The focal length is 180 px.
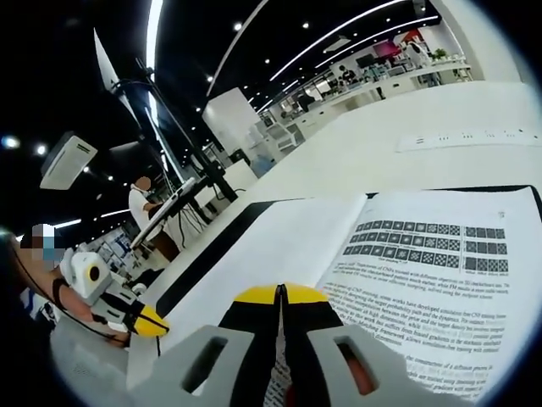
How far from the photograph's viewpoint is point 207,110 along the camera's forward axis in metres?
3.893

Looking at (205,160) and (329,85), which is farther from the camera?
(329,85)

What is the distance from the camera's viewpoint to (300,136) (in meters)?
2.949

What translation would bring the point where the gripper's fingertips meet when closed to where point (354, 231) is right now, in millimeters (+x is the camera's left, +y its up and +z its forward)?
(-63, 40, 20)

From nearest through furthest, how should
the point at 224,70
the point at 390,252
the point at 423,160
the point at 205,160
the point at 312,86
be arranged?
the point at 390,252 < the point at 423,160 < the point at 205,160 < the point at 224,70 < the point at 312,86

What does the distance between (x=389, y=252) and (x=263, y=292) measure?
8.9 centimetres

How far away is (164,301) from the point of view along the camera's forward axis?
25.4 cm

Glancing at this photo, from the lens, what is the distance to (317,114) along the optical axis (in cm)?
226.7

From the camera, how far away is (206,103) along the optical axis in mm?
3937

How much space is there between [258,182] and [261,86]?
5343 millimetres

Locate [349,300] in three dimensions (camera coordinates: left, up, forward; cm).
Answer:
(-4.6, -5.9, 9.7)

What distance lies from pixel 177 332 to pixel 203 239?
27.0 centimetres

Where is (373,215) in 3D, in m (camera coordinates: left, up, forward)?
(-0.085, -0.007, 0.145)

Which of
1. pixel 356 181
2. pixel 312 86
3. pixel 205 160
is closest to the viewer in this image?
pixel 356 181

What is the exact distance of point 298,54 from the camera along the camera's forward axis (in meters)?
3.722

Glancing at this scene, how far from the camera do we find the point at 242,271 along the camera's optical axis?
0.663ft

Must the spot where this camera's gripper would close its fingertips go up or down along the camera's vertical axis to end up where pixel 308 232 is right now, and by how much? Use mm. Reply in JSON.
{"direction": "up", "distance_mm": 34}

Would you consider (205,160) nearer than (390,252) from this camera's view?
No

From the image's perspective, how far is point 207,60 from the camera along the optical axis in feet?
8.042

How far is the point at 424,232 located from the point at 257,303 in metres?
0.120

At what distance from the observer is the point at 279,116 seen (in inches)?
190.15

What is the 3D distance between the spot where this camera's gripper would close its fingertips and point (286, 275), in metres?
0.029

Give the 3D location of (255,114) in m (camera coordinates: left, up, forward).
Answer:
(0.593, 2.441, 4.210)

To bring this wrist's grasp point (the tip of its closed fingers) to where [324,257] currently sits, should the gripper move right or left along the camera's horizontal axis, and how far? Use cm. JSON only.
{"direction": "right", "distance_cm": 3.6}

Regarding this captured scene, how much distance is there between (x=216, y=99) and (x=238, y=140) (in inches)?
54.01

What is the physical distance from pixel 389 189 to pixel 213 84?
15.632 feet
